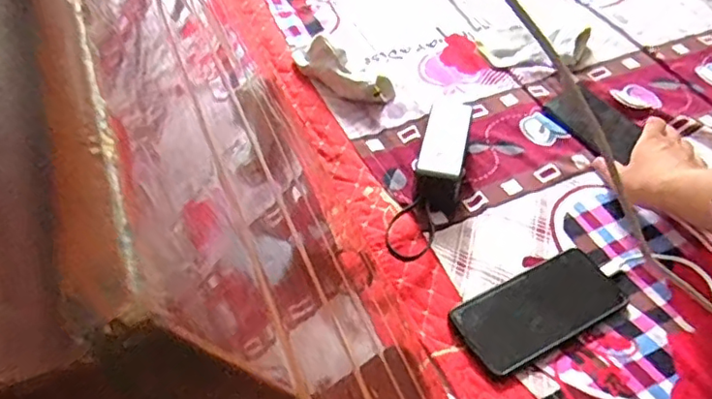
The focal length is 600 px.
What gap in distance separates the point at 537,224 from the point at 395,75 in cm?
28.9

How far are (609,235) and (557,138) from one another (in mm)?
149

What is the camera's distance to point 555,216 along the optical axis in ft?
2.07

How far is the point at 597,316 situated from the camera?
55.9cm

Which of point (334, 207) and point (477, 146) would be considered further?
point (477, 146)

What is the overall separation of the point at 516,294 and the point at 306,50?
0.43m

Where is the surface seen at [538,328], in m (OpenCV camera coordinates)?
(0.167, 0.118, 0.545)

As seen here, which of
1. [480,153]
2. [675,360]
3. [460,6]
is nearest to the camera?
[675,360]

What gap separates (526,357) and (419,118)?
12.76 inches

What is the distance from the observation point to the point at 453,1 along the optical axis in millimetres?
924

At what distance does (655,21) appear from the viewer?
0.87 m

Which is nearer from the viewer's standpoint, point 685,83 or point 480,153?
point 480,153

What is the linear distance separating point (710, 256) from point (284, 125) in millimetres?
502

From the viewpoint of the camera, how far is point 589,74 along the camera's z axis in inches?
31.50

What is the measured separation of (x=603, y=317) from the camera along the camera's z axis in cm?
55.9

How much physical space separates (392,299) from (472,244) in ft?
0.34

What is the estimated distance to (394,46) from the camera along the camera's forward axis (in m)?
0.84

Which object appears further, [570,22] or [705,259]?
[570,22]

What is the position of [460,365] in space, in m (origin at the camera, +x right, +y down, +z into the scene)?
(0.091, 0.144, 0.516)

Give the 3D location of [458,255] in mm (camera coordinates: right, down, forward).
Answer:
(103, 56, 599)

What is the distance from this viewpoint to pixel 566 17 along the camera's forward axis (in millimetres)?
870

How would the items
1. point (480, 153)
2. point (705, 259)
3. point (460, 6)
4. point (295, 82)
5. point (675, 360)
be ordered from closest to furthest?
point (675, 360)
point (705, 259)
point (480, 153)
point (295, 82)
point (460, 6)

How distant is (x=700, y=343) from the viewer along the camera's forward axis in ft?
1.76
